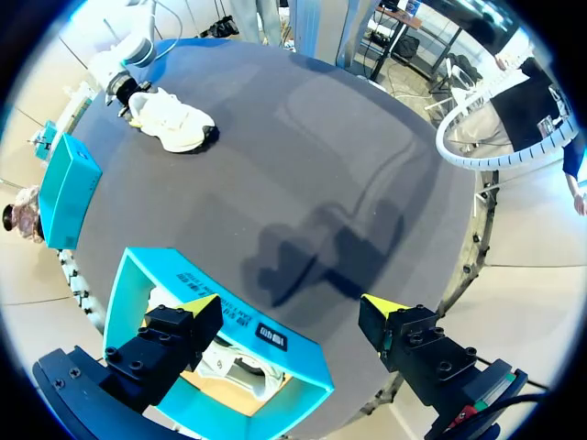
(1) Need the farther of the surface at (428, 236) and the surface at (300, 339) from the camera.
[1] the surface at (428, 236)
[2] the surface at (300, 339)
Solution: [1]
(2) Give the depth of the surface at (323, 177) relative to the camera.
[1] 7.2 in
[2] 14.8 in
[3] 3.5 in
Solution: [2]
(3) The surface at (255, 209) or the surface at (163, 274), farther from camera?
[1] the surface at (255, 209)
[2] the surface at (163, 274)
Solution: [1]
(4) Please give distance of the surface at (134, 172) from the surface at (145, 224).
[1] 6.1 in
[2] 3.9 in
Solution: [1]
